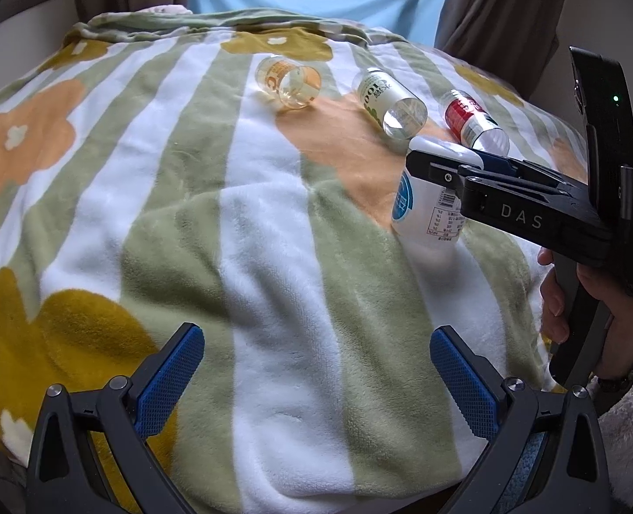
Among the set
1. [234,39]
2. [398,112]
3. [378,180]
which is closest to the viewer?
[378,180]

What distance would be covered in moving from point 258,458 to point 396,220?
0.178m

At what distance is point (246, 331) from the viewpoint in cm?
13.9

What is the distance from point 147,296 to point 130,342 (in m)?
0.029

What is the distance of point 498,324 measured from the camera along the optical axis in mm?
163

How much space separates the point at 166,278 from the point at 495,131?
1.195 ft

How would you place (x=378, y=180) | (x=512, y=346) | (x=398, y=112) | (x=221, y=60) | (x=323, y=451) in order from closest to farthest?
(x=323, y=451) < (x=512, y=346) < (x=378, y=180) < (x=398, y=112) < (x=221, y=60)

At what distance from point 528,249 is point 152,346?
32.5 cm

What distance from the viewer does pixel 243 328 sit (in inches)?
5.45

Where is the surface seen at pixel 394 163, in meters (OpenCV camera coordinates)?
(0.078, -0.094, 0.253)

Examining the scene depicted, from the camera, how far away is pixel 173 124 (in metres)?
0.228

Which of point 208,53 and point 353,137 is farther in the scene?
point 208,53

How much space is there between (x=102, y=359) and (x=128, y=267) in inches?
2.28

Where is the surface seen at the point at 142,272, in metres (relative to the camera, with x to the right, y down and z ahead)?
(-0.102, 0.010, 0.134)

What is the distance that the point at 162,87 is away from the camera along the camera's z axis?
27.1 cm

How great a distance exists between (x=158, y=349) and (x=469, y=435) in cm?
18.9

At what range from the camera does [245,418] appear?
0.394 ft

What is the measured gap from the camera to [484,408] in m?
0.060

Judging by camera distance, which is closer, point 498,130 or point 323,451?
point 323,451

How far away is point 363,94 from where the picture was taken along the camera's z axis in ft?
0.955

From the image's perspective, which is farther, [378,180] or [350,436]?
[378,180]

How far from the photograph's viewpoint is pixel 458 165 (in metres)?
0.138

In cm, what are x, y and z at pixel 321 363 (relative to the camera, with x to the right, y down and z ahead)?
(0.3, 5.8, 14.0)
